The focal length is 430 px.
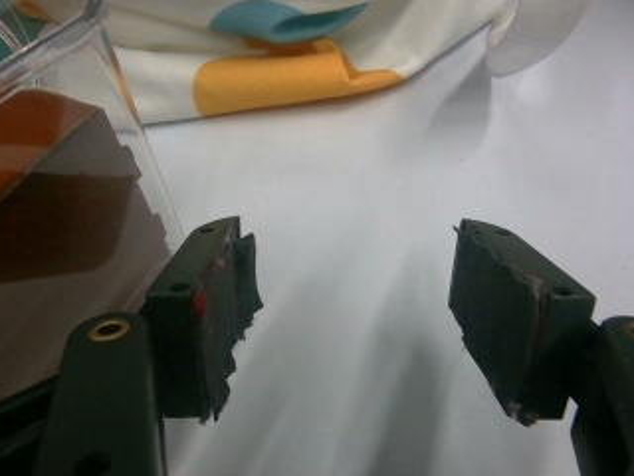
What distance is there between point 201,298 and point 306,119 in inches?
4.75

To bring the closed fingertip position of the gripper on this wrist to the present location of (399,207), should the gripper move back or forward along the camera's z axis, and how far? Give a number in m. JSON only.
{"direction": "forward", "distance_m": 0.034}

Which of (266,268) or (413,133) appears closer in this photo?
(266,268)

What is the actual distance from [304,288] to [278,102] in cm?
7.9

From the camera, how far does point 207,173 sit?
15.3cm

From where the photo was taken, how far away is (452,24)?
0.184 m

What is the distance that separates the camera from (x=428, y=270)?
5.18 inches

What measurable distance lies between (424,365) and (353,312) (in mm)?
24

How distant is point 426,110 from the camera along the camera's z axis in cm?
17.6

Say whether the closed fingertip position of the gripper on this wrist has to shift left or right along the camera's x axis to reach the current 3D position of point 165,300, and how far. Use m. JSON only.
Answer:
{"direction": "left", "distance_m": 0.030}

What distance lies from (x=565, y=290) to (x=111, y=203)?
0.282 feet

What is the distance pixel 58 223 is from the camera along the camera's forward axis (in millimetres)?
78

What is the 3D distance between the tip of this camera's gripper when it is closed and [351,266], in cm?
2.1

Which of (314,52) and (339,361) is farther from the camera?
(314,52)

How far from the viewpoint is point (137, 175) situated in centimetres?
9.4

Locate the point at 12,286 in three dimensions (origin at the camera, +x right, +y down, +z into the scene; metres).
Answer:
(-0.053, 0.008, 0.073)

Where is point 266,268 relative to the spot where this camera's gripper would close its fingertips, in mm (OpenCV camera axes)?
(-23, 7, 19)

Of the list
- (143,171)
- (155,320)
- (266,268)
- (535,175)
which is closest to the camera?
(155,320)

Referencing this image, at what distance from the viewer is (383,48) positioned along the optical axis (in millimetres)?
180

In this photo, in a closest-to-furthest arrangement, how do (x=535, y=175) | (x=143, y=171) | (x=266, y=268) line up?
(x=143, y=171) → (x=266, y=268) → (x=535, y=175)

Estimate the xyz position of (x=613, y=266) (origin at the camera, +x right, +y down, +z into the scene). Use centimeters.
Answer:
(9.2, 0.9, 13.4)

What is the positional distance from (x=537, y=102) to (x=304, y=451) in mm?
164

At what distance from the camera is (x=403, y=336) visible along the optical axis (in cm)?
11.9

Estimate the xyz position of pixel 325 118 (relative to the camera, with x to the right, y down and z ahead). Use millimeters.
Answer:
(3, -48, 172)

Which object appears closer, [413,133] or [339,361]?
[339,361]

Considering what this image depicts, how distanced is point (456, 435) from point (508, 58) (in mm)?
124

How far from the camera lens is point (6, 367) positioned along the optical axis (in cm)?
7.3
